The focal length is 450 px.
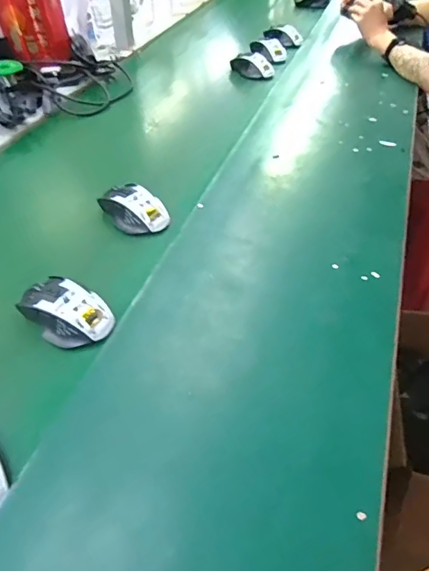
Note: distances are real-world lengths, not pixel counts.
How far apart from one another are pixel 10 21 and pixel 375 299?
3.297 ft

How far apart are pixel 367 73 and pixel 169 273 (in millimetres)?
803

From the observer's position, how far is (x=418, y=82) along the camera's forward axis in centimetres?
99.3

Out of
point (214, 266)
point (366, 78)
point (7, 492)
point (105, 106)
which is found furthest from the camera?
point (366, 78)

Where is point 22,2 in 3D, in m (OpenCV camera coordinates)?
(-0.417, -0.615, 0.960)

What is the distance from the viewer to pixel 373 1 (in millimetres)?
1093

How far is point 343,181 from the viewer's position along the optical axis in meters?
0.736

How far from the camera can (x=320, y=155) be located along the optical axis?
78.4cm

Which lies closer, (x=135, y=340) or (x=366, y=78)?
(x=135, y=340)

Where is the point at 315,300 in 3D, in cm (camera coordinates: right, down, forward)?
(12.1, 1.7, 53.9)

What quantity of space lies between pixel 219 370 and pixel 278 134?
525 millimetres

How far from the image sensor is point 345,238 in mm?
622

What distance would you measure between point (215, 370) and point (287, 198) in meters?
0.336

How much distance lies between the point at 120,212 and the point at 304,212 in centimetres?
27.1

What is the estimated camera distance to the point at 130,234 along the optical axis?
639mm

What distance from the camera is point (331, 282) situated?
0.560 metres

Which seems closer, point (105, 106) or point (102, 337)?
point (102, 337)

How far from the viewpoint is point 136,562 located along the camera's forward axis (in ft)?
1.152

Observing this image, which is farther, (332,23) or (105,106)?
(332,23)

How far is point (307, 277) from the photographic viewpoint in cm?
56.5

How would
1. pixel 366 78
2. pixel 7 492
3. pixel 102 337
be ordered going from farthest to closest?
pixel 366 78 → pixel 102 337 → pixel 7 492

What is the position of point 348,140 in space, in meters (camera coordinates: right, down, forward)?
(0.245, -0.266, 0.819)

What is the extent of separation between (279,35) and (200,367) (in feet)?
3.507
